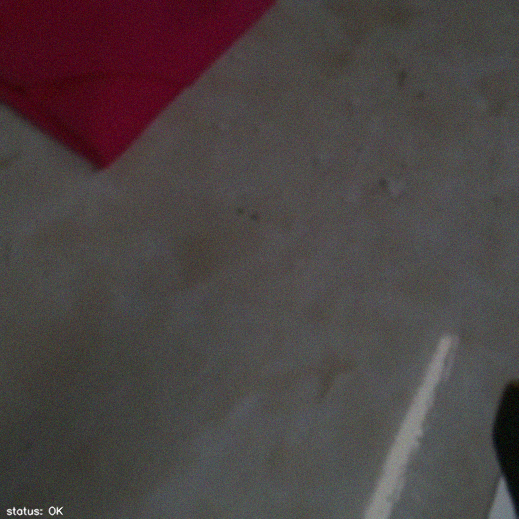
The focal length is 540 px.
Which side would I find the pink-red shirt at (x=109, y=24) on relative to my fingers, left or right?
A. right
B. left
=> B
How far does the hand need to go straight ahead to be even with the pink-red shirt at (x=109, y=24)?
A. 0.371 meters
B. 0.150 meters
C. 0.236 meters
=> C
